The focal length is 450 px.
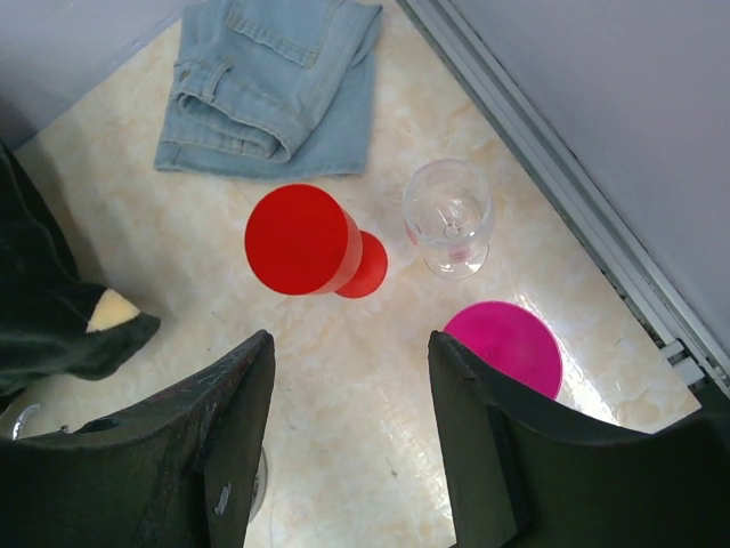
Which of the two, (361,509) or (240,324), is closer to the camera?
(361,509)

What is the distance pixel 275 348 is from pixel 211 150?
0.25 meters

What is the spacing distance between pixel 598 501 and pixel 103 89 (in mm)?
719

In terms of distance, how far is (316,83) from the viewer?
494mm

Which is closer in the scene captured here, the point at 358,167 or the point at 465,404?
the point at 465,404

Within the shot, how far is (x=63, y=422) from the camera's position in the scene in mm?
552

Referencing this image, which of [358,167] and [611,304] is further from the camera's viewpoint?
[358,167]

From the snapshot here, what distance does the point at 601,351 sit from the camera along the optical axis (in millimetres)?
426

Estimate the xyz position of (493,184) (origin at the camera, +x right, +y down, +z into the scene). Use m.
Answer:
(0.134, -0.097, 0.466)

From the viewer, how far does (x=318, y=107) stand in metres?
0.50

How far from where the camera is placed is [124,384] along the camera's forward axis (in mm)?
538

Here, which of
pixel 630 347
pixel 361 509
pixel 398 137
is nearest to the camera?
pixel 630 347

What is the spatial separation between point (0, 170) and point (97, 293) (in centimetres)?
17.9

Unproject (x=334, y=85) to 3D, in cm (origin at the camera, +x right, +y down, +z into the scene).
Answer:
(-3.3, -21.2, 49.0)

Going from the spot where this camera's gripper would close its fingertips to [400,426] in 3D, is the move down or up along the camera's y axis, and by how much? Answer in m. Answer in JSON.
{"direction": "down", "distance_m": 0.133}

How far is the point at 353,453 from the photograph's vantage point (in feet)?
1.54

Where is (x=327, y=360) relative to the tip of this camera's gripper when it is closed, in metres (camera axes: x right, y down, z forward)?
(-0.036, 0.069, 0.336)

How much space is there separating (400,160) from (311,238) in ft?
0.67

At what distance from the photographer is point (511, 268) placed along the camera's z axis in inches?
17.84

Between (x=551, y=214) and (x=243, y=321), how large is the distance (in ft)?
1.16

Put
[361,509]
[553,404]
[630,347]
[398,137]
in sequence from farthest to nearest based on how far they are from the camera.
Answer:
1. [398,137]
2. [361,509]
3. [630,347]
4. [553,404]

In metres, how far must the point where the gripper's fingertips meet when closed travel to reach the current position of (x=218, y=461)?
0.07

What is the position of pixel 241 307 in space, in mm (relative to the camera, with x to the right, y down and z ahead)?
(-142, 34, 515)

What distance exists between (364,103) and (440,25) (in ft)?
0.42

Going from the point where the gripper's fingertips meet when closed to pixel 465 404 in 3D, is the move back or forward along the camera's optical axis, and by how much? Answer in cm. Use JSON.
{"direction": "back", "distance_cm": 4.8}

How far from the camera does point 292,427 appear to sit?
486 mm

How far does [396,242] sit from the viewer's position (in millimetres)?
483
